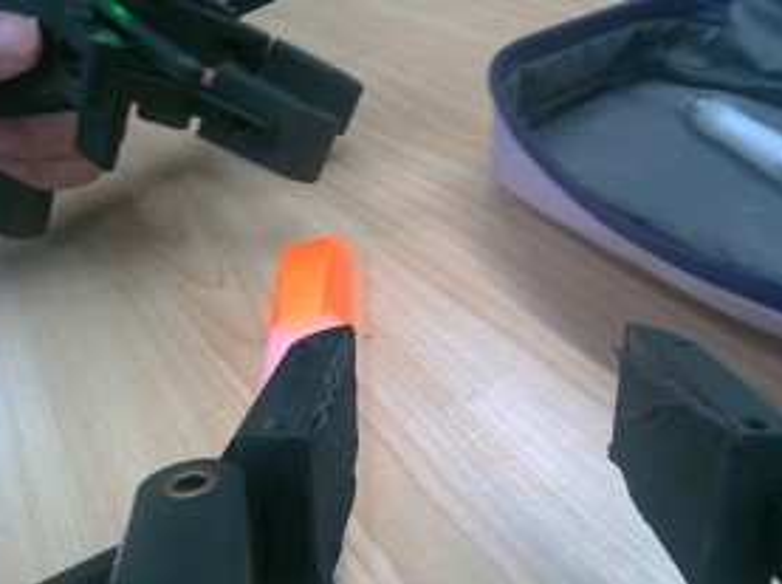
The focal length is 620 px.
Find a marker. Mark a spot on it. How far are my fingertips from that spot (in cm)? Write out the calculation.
Where the fingertips would meet: pixel (485, 373), depth ≈ 11.2 cm
Marker: pixel (309, 297), depth ≈ 18.9 cm
Forward = object depth − fingertip depth = 18.9 − 11.2 = 7.7 cm
Right of the fingertips ≈ -4.8 cm
Down from the fingertips ≈ -1.9 cm
Distance = √(forward² + right² + down²) = √(7.7² + (-4.8)² + (-1.9)²) = 9.3 cm
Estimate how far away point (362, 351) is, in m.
0.19
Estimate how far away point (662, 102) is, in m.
0.23
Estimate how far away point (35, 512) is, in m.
0.17
